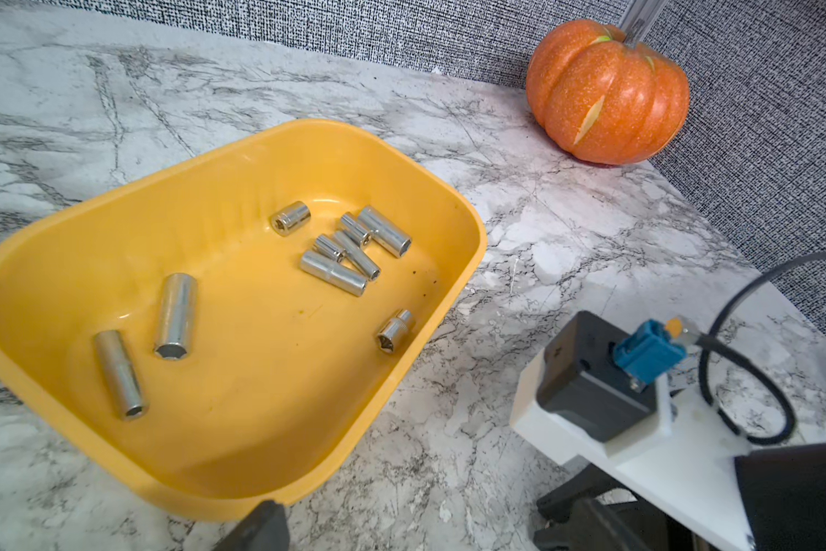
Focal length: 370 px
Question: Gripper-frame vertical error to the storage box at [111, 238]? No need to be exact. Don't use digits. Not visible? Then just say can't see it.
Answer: Up: three centimetres

